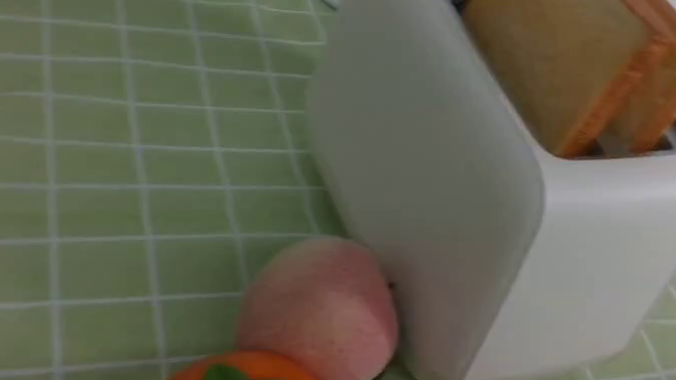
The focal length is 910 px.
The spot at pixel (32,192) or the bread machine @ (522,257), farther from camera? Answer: spot at pixel (32,192)
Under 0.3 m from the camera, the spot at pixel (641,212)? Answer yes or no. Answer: no
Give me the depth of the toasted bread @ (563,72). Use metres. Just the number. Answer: 0.398
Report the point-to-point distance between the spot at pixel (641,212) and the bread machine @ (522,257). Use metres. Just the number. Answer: 0.054
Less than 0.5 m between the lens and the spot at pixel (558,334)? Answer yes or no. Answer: yes
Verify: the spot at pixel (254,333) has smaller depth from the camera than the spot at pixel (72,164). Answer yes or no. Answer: yes
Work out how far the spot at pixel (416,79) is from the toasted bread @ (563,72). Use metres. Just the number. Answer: 0.081
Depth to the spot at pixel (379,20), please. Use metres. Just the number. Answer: 0.488
